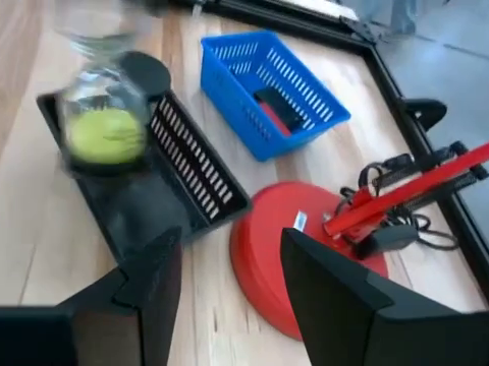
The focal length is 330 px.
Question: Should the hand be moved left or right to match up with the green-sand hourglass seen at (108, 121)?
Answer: Left

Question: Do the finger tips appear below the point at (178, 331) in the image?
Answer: No

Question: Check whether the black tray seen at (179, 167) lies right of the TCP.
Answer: No

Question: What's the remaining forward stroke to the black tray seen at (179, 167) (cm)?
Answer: 20.1 centimeters

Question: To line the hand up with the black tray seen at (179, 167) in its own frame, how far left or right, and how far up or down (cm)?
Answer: Left: 3.1 centimeters and down: 3.8 centimeters

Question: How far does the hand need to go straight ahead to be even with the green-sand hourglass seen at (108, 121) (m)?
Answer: 0.134 meters

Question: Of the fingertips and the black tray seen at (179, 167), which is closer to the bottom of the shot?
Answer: The fingertips

